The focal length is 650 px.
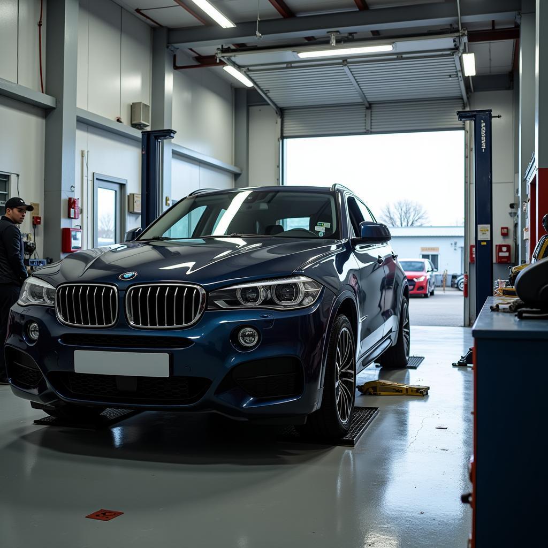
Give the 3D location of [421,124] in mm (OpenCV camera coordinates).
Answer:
(3217, -3264, 14180)

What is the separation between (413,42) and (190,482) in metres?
10.1

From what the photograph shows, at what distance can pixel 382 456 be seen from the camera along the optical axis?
335 cm

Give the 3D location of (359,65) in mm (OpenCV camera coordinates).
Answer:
(1609, -3929, 12250)

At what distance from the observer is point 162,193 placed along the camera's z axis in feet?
38.2

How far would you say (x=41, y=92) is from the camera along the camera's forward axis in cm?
856

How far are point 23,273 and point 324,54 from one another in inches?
278

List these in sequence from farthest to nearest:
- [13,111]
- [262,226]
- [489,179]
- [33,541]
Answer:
[13,111] > [489,179] > [262,226] > [33,541]

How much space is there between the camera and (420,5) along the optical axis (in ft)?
34.2

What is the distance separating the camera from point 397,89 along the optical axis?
44.5 feet

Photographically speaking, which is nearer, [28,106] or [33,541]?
[33,541]

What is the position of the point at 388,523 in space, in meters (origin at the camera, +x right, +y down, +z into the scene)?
(0.43, 0.94, 2.44)

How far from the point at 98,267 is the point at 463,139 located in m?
11.9

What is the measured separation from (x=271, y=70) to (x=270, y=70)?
0.02 m

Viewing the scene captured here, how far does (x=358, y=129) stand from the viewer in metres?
14.7

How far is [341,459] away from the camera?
326cm

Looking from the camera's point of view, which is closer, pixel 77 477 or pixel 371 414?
pixel 77 477

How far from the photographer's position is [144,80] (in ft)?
37.4

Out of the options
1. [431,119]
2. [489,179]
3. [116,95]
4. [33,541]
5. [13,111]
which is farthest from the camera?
[431,119]

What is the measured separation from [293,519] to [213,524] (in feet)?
0.99

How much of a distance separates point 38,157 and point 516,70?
943cm

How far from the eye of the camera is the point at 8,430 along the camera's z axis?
387 centimetres

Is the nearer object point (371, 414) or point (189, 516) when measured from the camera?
point (189, 516)
